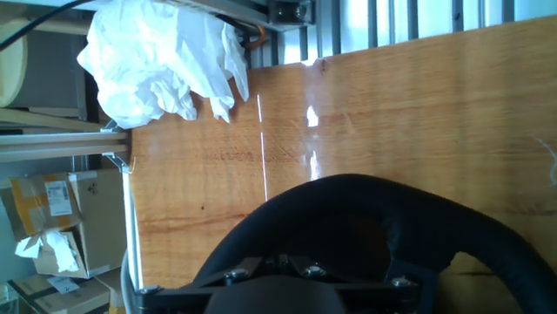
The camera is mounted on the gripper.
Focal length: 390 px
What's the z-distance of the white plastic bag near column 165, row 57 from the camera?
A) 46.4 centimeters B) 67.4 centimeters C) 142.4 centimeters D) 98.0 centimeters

A)

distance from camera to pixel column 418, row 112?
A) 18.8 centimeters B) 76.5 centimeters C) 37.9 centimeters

C)

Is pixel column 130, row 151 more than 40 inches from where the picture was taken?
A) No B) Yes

A)

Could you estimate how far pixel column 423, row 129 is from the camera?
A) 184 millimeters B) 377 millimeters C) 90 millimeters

B)

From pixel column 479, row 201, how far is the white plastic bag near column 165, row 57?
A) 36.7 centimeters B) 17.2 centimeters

A)

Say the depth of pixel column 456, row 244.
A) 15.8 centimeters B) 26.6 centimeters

B)

